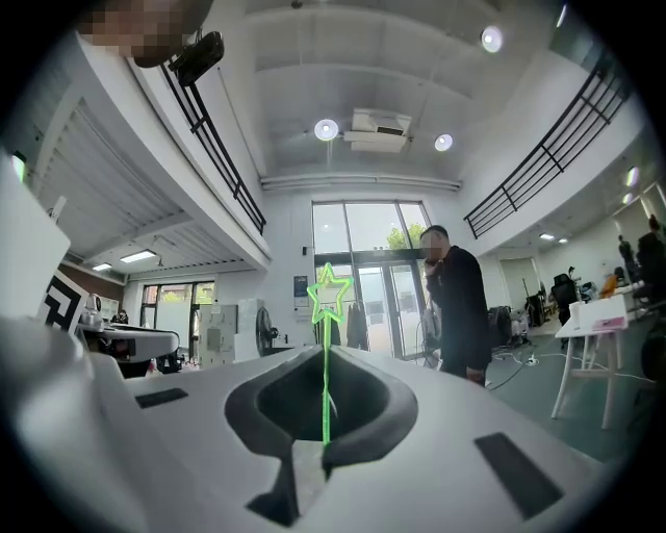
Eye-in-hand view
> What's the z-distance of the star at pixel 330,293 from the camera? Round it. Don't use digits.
Three hundred thirty-nine centimetres
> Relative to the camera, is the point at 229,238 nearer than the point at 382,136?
Yes
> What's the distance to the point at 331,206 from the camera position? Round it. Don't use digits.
Four hundred twenty-four centimetres
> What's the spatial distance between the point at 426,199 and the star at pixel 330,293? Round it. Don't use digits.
Four hundred one centimetres
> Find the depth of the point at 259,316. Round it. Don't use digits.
Two hundred fifteen centimetres
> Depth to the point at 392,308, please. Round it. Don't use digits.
Three hundred thirty-nine centimetres
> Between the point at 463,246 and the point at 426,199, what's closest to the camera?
The point at 463,246
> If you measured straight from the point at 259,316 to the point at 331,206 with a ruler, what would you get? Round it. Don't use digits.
Three hundred forty-one centimetres
